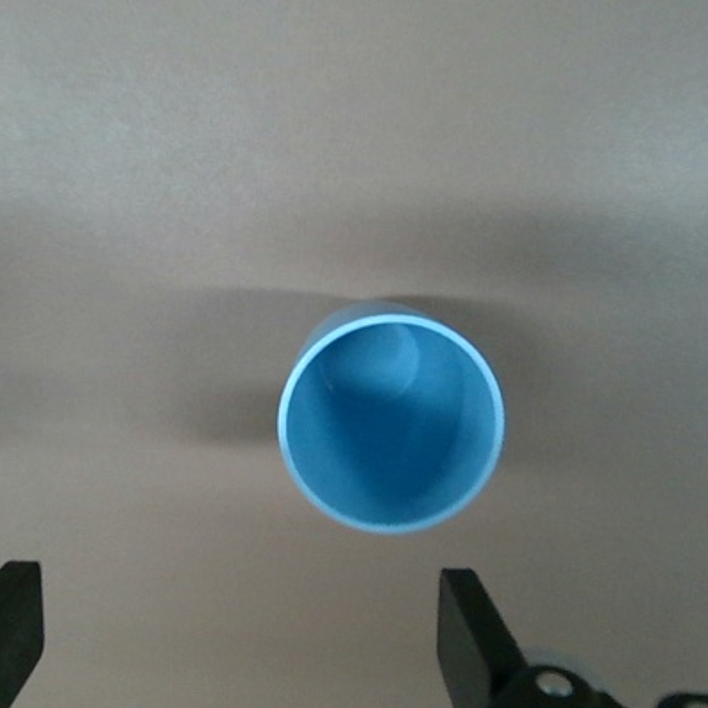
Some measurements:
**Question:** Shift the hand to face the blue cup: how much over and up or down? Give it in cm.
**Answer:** 6.2 right, then 1.4 up

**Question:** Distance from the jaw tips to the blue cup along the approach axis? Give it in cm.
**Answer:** 17.5

